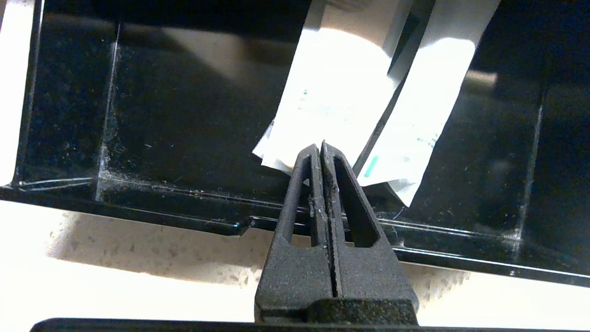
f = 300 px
What's the distance to the point at column 564, row 194 from the camera position in inches? Round it.
It's about 6 inches away.
I'd like to know the distance between the point at column 262, row 189 and the open black box at column 138, row 138. Measure in inches. Round it.
Close to 3 inches.
please estimate depth for the point at column 443, row 197
Measure in inches. Round it.
Close to 6 inches.
Work out how far the open black box at column 138, row 138 is from the camera's viewpoint. Measure in inches. Round it.
Maybe 6 inches.
how far between the point at column 443, row 197 and the point at column 116, row 301
Measure in inches. Round it.
Roughly 7 inches in a straight line.
Judging from the image, how far is the point at column 572, row 311 from the point at column 195, row 20 in inches? Round it.
The distance is about 9 inches.
Report the depth value at the point at column 118, row 90. Measure in inches. Round it.
Maybe 6 inches.
For this image, determine the depth of the point at column 116, row 301. Measure in inches. Round it.
The camera is 6 inches from the point at column 116, row 301.
